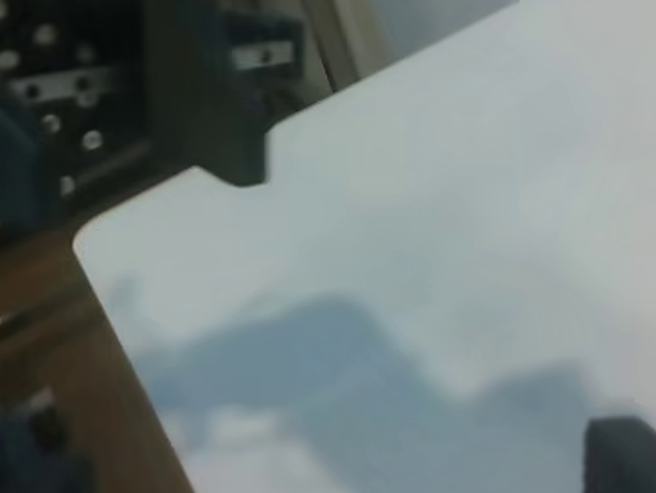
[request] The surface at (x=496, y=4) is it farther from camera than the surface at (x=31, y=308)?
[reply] No
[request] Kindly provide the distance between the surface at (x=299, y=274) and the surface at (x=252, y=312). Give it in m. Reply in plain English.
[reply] The distance separating the surface at (x=299, y=274) and the surface at (x=252, y=312) is roughly 0.04 m.
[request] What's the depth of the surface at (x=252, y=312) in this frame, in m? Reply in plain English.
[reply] Looking through the camera, the surface at (x=252, y=312) is about 0.65 m away.
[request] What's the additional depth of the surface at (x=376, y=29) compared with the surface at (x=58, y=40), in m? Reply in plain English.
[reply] Subtracting the depth of the surface at (x=58, y=40) from that of the surface at (x=376, y=29) gives 1.55 m.
